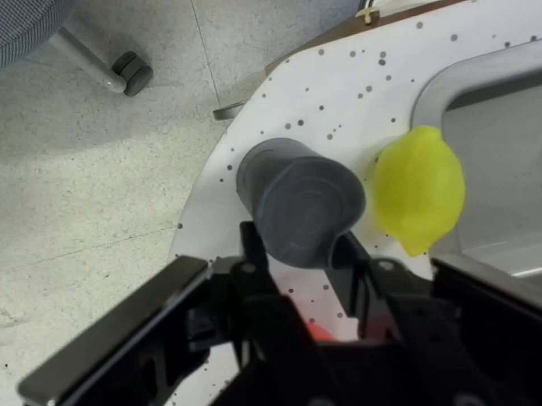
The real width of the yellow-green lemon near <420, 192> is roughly 4 centimetres.
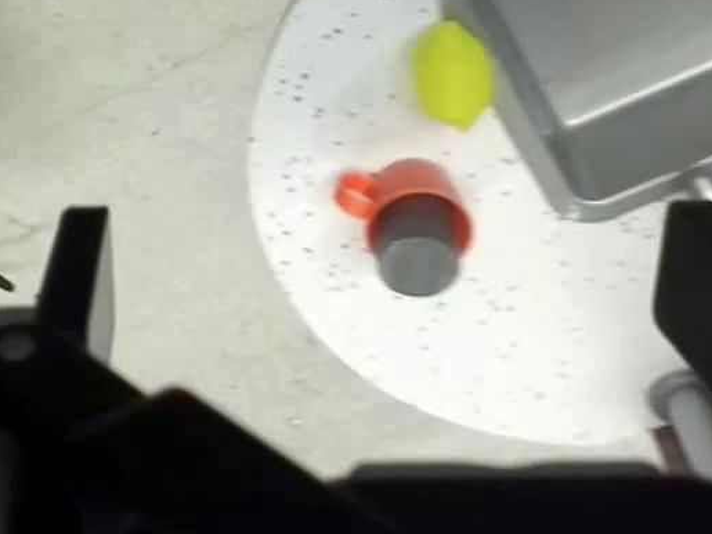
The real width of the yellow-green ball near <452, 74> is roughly 5 centimetres.
